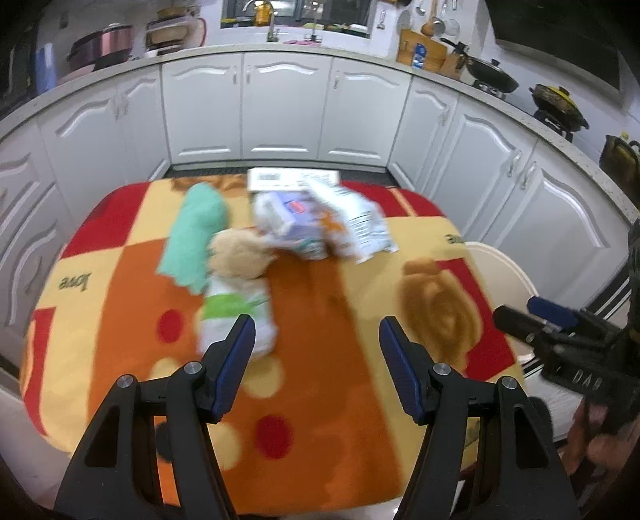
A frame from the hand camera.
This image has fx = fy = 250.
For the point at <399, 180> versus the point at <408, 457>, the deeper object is the point at <399, 180>.
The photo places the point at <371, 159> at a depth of 144 cm.
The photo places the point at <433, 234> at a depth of 32 cm.
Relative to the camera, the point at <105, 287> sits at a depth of 19 cm.
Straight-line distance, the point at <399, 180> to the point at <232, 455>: 148 cm.
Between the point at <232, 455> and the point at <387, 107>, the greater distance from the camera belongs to the point at <387, 107>.
